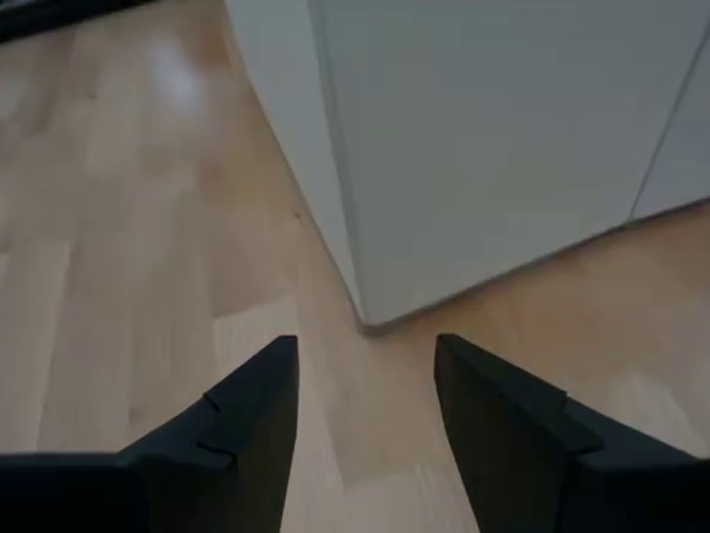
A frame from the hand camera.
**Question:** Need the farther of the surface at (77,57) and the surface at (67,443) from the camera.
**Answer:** The surface at (77,57)

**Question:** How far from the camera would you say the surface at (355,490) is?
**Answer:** 18.6 centimetres

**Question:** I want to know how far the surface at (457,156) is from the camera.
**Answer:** 16.7 centimetres

